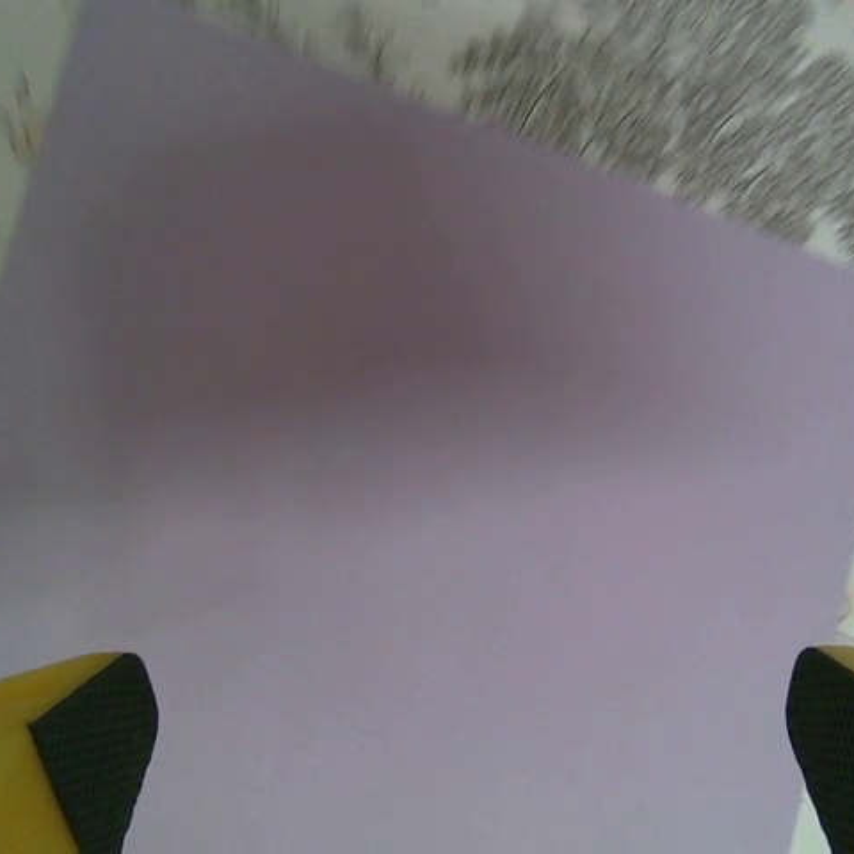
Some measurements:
Prompt: Would a 30 mm advance of the TCP along its approach vector fall short of the lilac sheet at (415, 463)? Answer yes or no.
Response: yes

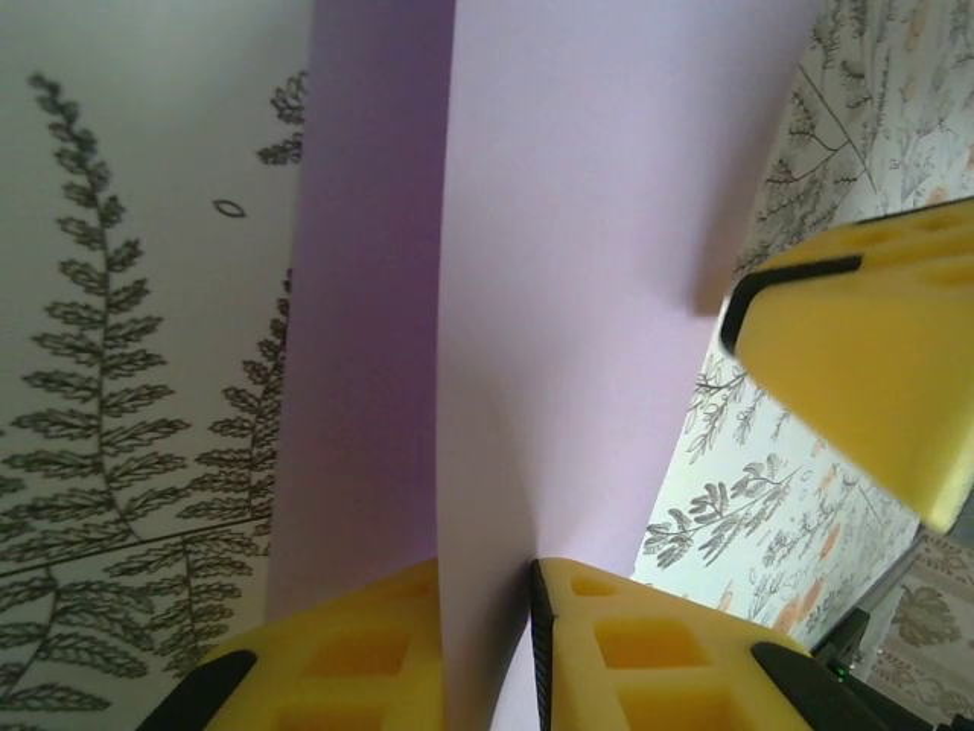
Prompt: Would a 50 mm advance of the TCP along its approach vector fall short of the sheet at (609, 229)? Answer yes or no.
Response: no

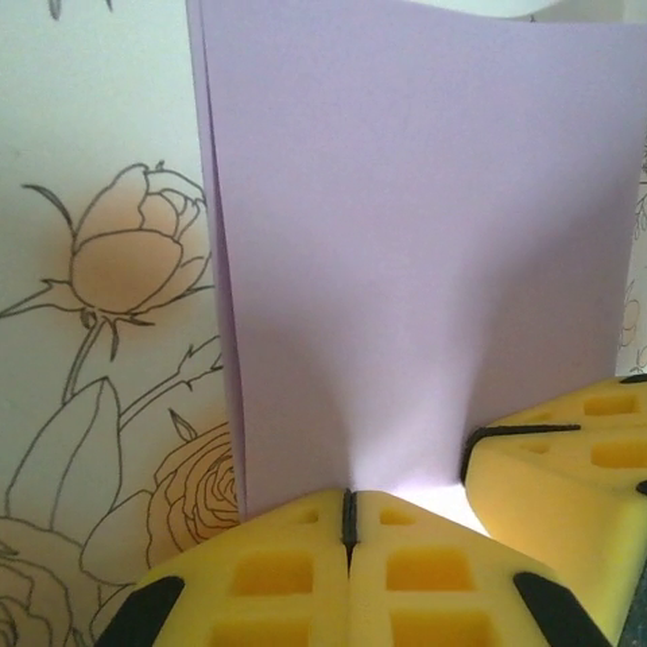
Prompt: Would a 40 mm advance of the TCP along its approach vector fall short of the paper at (419, 256)? Answer yes or no.
Response: no

